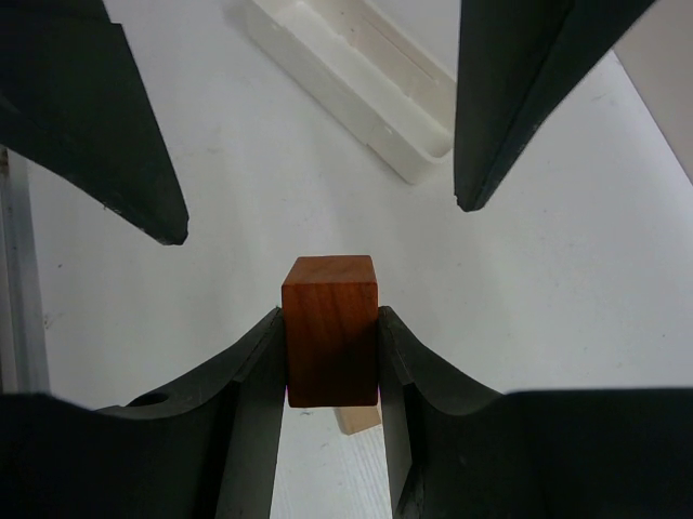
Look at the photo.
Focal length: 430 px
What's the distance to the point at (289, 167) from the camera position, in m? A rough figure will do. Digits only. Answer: 0.42
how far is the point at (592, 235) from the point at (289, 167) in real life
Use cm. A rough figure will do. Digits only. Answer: 33
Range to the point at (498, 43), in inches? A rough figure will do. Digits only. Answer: 3
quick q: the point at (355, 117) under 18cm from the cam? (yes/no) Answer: no
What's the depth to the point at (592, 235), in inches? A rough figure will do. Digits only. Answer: 18
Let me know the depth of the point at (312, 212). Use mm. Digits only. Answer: 411
